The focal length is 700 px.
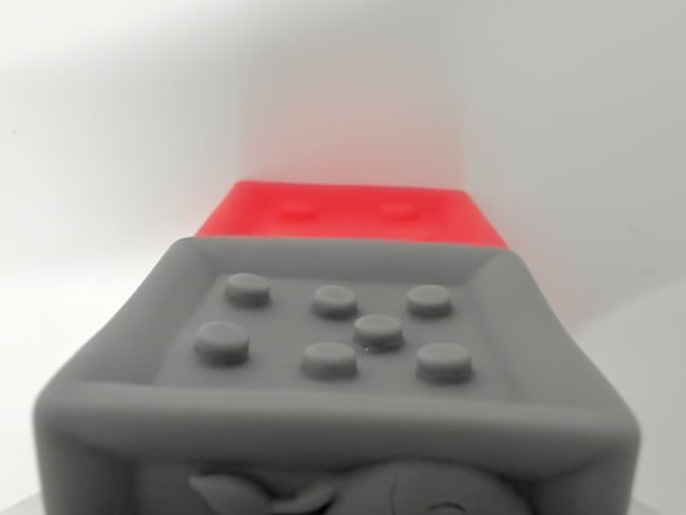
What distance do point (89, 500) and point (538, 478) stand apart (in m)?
0.04

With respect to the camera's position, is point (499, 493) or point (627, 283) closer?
point (499, 493)

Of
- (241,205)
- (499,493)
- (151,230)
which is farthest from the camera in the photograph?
(151,230)

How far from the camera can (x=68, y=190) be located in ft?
0.54

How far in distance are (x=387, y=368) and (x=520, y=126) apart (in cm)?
9.8

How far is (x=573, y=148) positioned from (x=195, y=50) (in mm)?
88

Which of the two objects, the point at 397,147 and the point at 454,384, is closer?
the point at 454,384

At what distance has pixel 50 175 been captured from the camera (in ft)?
0.54

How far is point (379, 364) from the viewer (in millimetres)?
78

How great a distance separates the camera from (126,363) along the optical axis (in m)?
0.07

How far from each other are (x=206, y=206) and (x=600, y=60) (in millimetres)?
95

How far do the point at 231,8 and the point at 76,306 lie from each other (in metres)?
0.08

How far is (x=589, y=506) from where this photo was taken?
0.231ft

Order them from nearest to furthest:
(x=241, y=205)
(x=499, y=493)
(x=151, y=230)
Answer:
(x=499, y=493) → (x=241, y=205) → (x=151, y=230)

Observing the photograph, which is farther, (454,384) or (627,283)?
(627,283)

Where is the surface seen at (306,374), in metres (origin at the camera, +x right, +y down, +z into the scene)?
(-0.004, 0.012, 0.075)

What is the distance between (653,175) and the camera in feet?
0.53

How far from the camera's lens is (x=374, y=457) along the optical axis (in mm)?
68

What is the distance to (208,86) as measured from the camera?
0.519 feet

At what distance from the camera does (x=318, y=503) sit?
0.227 feet

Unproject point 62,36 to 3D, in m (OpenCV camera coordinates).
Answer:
(-0.061, -0.048, 0.156)

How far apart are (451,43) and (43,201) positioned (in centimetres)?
10.1

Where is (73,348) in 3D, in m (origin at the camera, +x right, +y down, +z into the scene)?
(-0.067, 0.023, 0.177)
